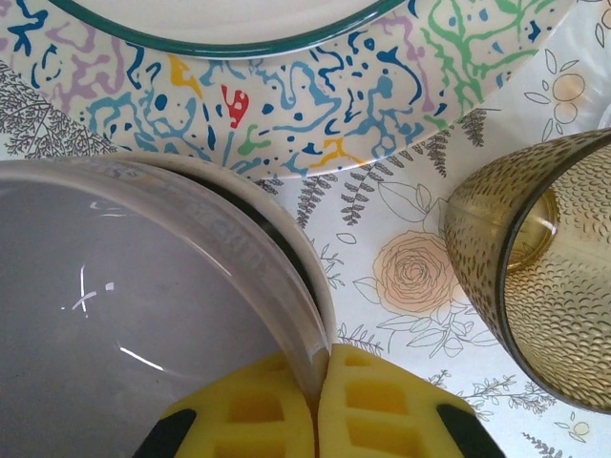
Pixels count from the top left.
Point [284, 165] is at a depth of 5.5 inches.
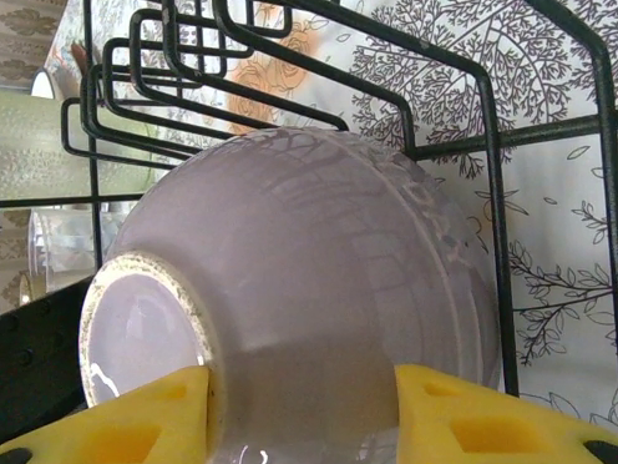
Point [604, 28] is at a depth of 4.7 inches.
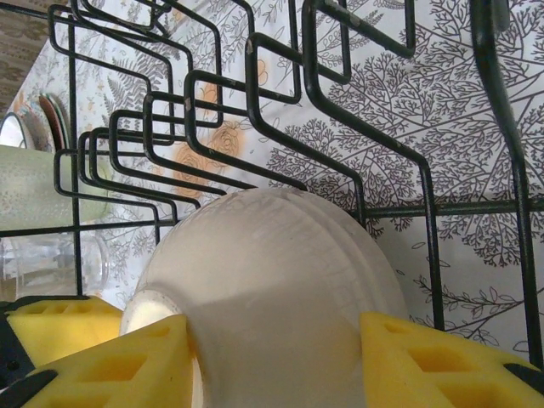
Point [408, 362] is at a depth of 2.5 inches.
